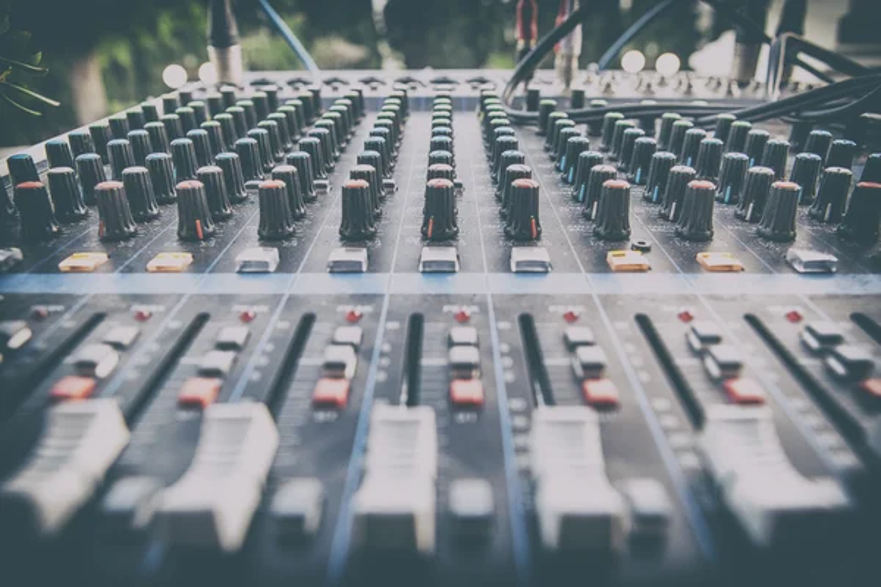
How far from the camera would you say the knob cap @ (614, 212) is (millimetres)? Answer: 229 mm.
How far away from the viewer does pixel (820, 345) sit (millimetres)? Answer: 183 mm.
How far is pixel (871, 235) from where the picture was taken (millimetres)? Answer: 227 mm.
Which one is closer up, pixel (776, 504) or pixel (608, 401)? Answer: Pixel (776, 504).
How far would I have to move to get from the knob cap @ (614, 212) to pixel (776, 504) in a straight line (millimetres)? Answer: 101 mm.
